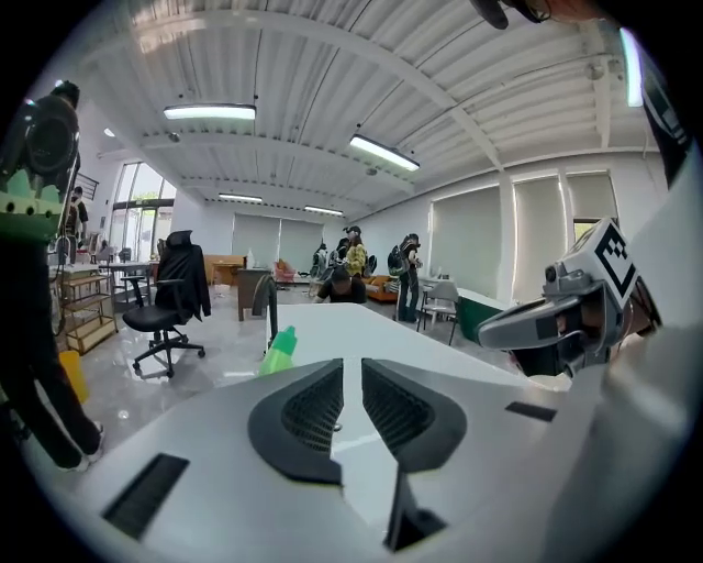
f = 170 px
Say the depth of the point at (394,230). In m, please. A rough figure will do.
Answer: ~4.4 m
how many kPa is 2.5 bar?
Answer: 2.5 bar is 250 kPa.
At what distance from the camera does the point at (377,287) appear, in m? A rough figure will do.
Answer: ~4.0 m
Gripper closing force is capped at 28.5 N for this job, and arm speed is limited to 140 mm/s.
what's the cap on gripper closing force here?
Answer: The gripper closing force is capped at 28.5 N.
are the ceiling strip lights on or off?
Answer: Switched on
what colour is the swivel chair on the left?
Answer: The swivel chair is black.
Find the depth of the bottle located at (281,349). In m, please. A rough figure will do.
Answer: ~0.2 m
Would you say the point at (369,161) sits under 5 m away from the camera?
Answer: yes
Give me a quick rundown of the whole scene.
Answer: It's a wide fisheye view over a white table inside a bright workshop-like room with a white ribbed ceiling and strip lights. Dark gripper jaws are in the foreground, with a second gripper carrying a black-and-white marker on the right. Several people are around the room, along with chairs, desks and a shelf rack.
